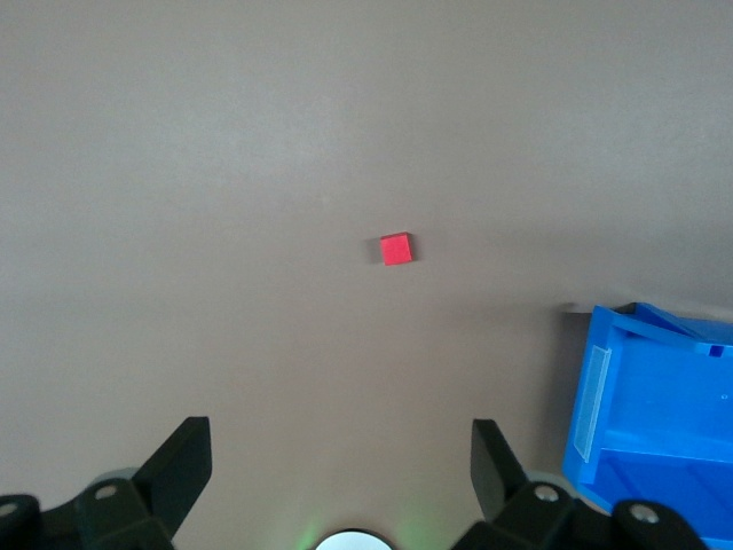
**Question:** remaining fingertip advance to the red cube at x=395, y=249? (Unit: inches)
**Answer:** Approx. 16.9 inches.

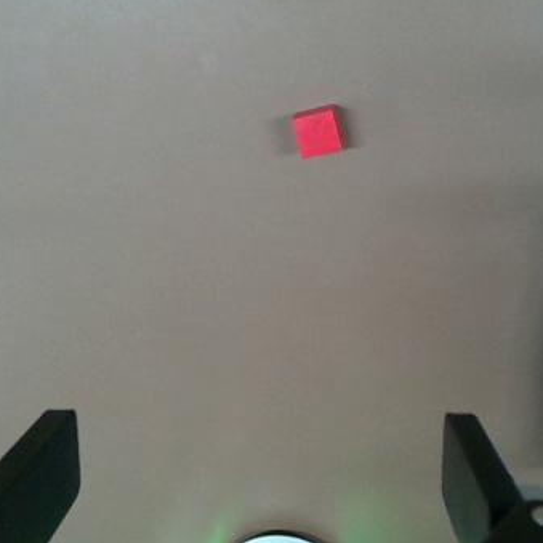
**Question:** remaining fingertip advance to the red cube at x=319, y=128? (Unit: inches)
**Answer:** Approx. 14.9 inches.

